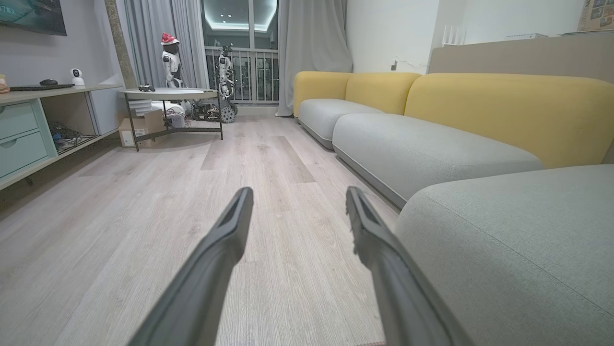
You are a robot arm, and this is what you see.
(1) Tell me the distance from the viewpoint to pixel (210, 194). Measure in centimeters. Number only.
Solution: 124.8
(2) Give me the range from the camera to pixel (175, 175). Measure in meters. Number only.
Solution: 1.457
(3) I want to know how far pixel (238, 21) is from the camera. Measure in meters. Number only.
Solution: 3.369
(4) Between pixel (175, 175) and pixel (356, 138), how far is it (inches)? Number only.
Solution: 45.4
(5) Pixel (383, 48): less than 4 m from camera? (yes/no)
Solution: Yes
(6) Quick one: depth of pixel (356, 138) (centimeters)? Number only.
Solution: 146.3
